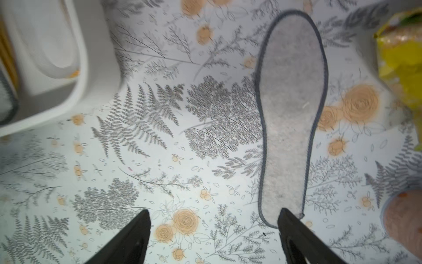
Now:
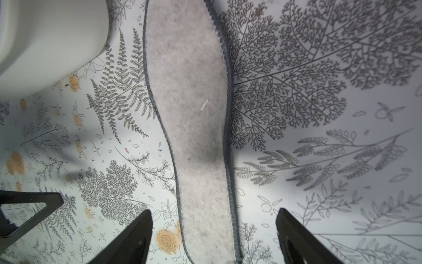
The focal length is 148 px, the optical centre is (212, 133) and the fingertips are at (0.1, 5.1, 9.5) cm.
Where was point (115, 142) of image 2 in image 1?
[119, 163]
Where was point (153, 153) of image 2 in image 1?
[153, 168]
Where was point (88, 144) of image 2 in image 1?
[90, 167]
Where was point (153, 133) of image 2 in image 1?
[154, 154]
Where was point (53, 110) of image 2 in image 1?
[49, 141]
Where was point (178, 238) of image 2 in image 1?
[174, 228]
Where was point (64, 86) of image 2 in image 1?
[65, 121]
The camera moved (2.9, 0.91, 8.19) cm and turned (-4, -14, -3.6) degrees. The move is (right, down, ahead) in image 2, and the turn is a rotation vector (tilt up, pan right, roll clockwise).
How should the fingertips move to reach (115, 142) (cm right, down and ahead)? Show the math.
Same point in image 1: (119, 163)
Lens distortion: small
With the camera's turn undone = (119, 163) rotated by (4, 14, 3.6) degrees = (163, 146)
Disparity in x = 163 - 115 = 48 px
Pixels from centre = 163 - 212 = -49 px
Depth = (focal length × move right - pixels from centre × move ahead) / disparity = (148 × 2.9 - (-49) × 8.19) / 48 = (429.2 - (-401.31)) / 48 = 830.51 / 48 = 17.3 cm
Right of the camera = (x - centre x) × depth / focal length = (115 - 212) × 17.3 / 148 = -11.3 cm
Down from the camera = (y - centre y) × depth / focal length = (142 - 133) × 17.3 / 148 = 1.1 cm
Offset = (right, down, depth) - fingertips = (-11.3, 1.1, 17.3) - (0.1, 5.1, 9.5) = (-11.4, -4.0, 7.8) cm
Is that point where the fingertips would close? no
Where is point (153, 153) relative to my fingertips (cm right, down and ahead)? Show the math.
Same point in image 1: (153, 168)
Lens distortion: small
With the camera's turn undone = (153, 168) rotated by (4, 14, 3.6) degrees = (191, 153)
Disparity in x = 191 - 153 = 38 px
Pixels from centre = 191 - 212 = -21 px
Depth = (focal length × move right - pixels from centre × move ahead) / disparity = (148 × 2.9 - (-21) × 8.19) / 38 = (429.2 - (-171.99)) / 38 = 601.19 / 38 = 15.8 cm
Right of the camera ≈ -6.4 cm
Down from the camera ≈ 2.0 cm
Offset = (right, down, depth) - fingertips = (-6.4, 2.0, 15.8) - (0.1, 5.1, 9.5) = (-6.5, -3.1, 6.3) cm
Is that point where the fingertips would close? no
